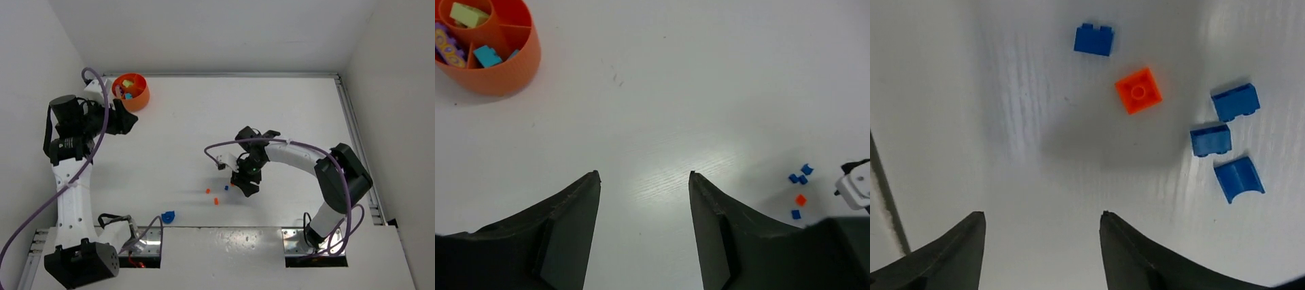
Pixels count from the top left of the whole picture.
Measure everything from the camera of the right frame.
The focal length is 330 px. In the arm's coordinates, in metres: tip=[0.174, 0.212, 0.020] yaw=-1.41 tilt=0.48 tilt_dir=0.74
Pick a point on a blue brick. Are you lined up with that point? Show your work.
Blue brick: pixel (1094, 40)
Spot straight below the gripper: (1061, 179)
Gap right in the image ≈ 0.015 m
Gap up in the image ≈ 0.073 m
Image right, in the arm's axes = (cos(yaw), sin(yaw)) = (cos(-1.41), sin(-1.41)) = (0.160, -0.987)
Image up, in the arm's axes = (-sin(yaw), cos(yaw)) = (0.987, 0.160)
Move = gap right × image right + gap up × image up = 0.015 × (0.160, -0.987) + 0.073 × (0.987, 0.160) = (0.074, -0.003) m
New position = tip + move = (0.174, 0.212) + (0.074, -0.003) = (0.248, 0.209) m
Length of the move = √(0.074² + (-0.003)²) = 0.074 m
Lined up (within 0.02 m)? 0.074 ≥ 0.02, so no
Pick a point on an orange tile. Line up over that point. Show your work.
Orange tile: pixel (1138, 90)
Spot straight below the gripper: (1061, 179)
Gap right in the image ≈ 0.036 m
Gap up in the image ≈ 0.052 m
Image right, in the arm's axes = (cos(yaw), sin(yaw)) = (cos(-1.41), sin(-1.41)) = (0.160, -0.987)
Image up, in the arm's axes = (-sin(yaw), cos(yaw)) = (0.987, 0.160)
Move = gap right × image right + gap up × image up = 0.036 × (0.160, -0.987) + 0.052 × (0.987, 0.160) = (0.057, -0.027) m
New position = tip + move = (0.174, 0.212) + (0.057, -0.027) = (0.231, 0.185) m
Length of the move = √(0.057² + (-0.027)²) = 0.063 m
Lined up to begin with (within 0.02 m)? 0.063 ≥ 0.02, so no
